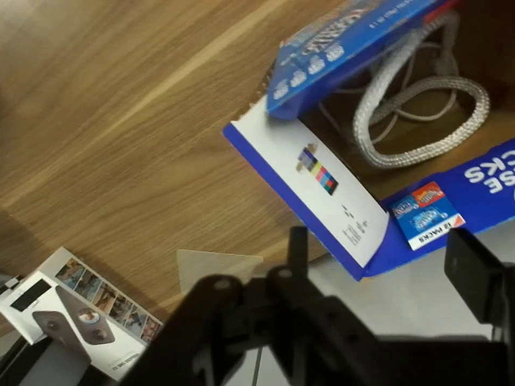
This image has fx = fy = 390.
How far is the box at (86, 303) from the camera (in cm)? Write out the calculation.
Actual span ~ 12.3 cm
Endpoints: (58, 341), (105, 280)
Apparent span = sqrt((105 - 58)**2 + (341 - 280)**2) = 77 px
Distance = focal length * actual span / apparent span = 390 * 12.3 / 77 = 62.3 cm
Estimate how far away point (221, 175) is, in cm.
53.9
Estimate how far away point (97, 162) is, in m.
0.539
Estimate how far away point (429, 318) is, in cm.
43.4
